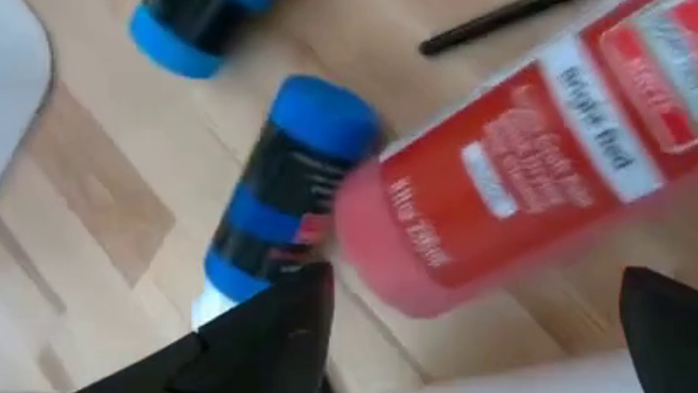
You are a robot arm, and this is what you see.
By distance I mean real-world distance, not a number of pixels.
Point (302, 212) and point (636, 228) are 10.3 cm apart.
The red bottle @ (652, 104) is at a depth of 10.7 cm.
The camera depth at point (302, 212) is 18.4 cm.
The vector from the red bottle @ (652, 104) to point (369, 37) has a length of 10.8 cm.
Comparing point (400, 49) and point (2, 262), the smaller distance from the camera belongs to point (400, 49).
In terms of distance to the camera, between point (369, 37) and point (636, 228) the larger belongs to point (369, 37).
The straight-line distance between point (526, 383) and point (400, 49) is 11.2 cm.
